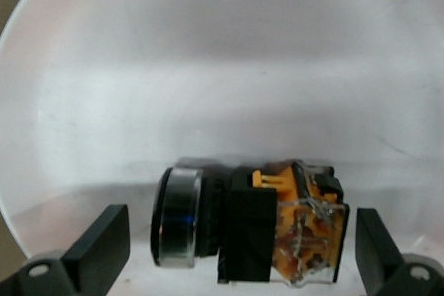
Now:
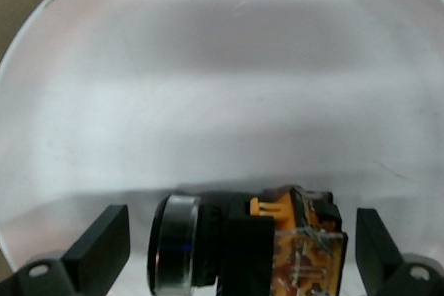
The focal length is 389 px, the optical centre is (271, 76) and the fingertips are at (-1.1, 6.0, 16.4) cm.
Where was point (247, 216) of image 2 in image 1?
[250, 188]
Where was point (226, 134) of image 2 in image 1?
[229, 113]
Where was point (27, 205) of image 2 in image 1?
[34, 185]
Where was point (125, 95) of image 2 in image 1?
[129, 70]
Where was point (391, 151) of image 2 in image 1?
[392, 128]
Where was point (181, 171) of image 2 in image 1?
[185, 149]
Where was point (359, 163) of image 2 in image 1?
[360, 139]
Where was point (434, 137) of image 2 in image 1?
[434, 114]
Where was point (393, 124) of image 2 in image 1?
[394, 101]
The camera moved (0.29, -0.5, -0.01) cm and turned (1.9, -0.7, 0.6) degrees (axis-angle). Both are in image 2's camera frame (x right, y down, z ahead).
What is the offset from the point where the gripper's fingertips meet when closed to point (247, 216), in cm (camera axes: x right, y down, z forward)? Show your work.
Same point in image 1: (250, 188)
Lens distortion: small
Without the rotation = (250, 188) rotated by (-1.9, 0.7, -0.6) degrees = (256, 202)
Disparity in y = 202 − 216 = -14 px
Pixels from centre = 202 − 76 = 126 px
Depth = (focal length × move down − pixels from centre × move ahead) / disparity = (389 × (-0.5) − 126 × (-0.01)) / (-14) = (-194.5 − (-1.26)) / (-14) = -193.24 / (-14) = 13.8 cm
Right of the camera = (x − centre x) × depth / focal length = (247 − 271) × 13.8 / 389 = -0.9 cm
Down from the camera = (y − centre y) × depth / focal length = (216 − 76) × 13.8 / 389 = 5.0 cm
From the fingertips = (right, down, depth) − fingertips = (-0.9, 5.0, 13.8) − (-1.1, 6.0, 16.4) = (0.2, -1.0, -2.6) cm
Between the fingers? maybe
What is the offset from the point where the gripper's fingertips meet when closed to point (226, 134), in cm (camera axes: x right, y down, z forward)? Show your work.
Same point in image 1: (229, 113)
Lens distortion: small
Without the rotation = (229, 113) rotated by (-1.9, 0.7, -0.6) degrees = (234, 126)
Disparity in x = 234 − 226 = 8 px, too small to triangulate
Depth ≈ 14.9 cm
Right of the camera = (x − centre x) × depth / focal length = (226 − 271) × 14.9 / 389 = -1.7 cm
Down from the camera = (y − centre y) × depth / focal length = (134 − 76) × 14.9 / 389 = 2.2 cm
From the fingertips = (right, down, depth) − fingertips = (-1.7, 2.2, 14.9) − (-1.1, 6.0, 16.4) = (-0.6, -3.8, -1.5) cm
Between the fingers? no
